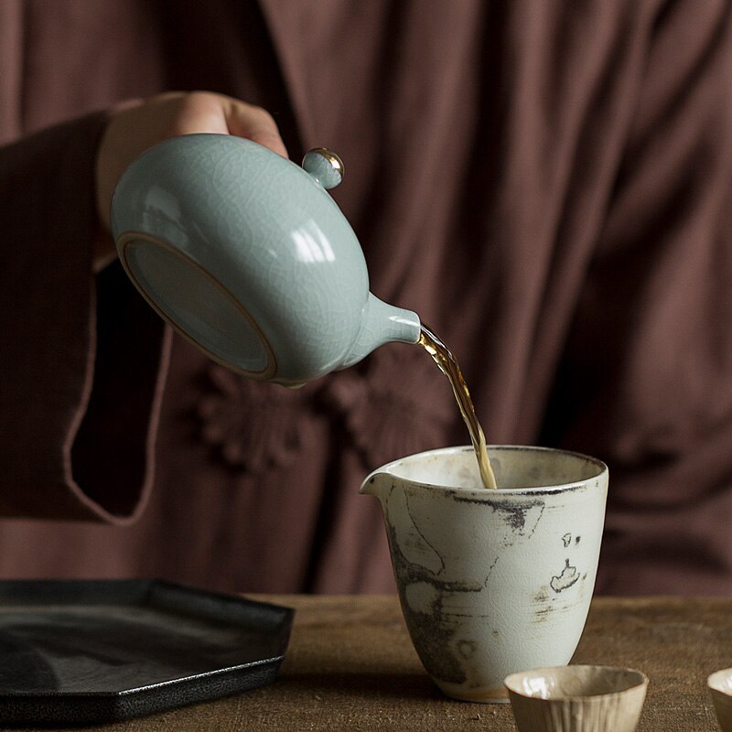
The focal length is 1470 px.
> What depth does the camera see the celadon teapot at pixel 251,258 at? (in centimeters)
51.0 centimeters.
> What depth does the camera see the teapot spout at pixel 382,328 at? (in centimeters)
56.1 centimeters.
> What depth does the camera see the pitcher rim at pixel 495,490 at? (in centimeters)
56.1 centimeters.
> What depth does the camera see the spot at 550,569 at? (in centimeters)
57.1 centimeters.
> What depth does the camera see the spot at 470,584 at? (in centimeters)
57.0 centimeters.
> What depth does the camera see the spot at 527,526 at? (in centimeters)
56.3 centimeters.
